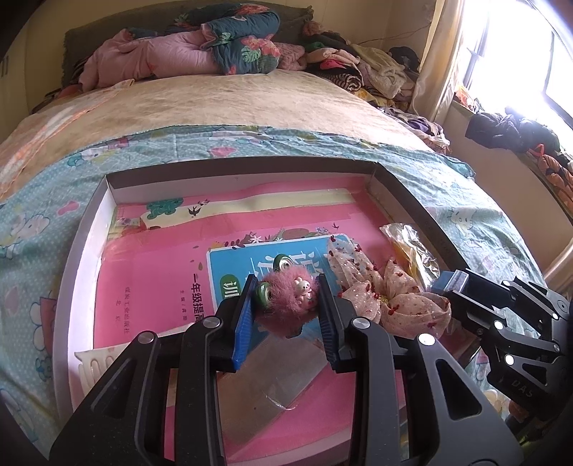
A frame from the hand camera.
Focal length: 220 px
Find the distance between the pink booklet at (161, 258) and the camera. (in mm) The camera is 146 mm from the pink booklet at (161, 258).
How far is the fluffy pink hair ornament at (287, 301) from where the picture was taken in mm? Close to 101 mm.
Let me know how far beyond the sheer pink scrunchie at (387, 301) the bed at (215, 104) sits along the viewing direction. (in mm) Approximately 280 mm.
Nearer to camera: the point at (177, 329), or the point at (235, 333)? the point at (235, 333)
